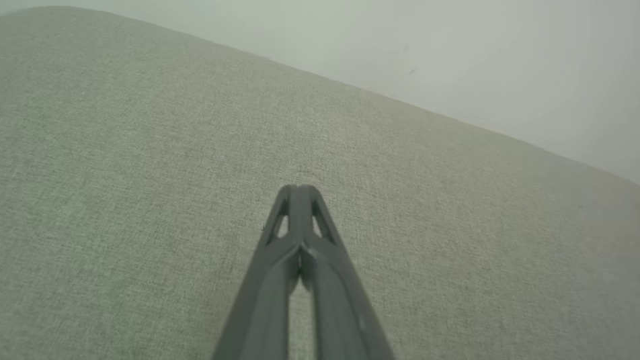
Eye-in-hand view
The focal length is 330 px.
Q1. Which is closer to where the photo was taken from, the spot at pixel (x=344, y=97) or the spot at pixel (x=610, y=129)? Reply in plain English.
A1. The spot at pixel (x=344, y=97) sits closer.

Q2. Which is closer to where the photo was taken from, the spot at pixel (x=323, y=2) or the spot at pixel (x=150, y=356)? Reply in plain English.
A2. The spot at pixel (x=150, y=356) sits closer.

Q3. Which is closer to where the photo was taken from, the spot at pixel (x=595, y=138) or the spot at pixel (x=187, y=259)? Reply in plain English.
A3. The spot at pixel (x=187, y=259) sits closer.

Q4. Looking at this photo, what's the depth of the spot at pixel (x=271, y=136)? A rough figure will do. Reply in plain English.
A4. The depth is 27 cm.

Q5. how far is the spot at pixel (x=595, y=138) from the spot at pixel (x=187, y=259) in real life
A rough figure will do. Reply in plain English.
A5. That's roughly 90 cm.

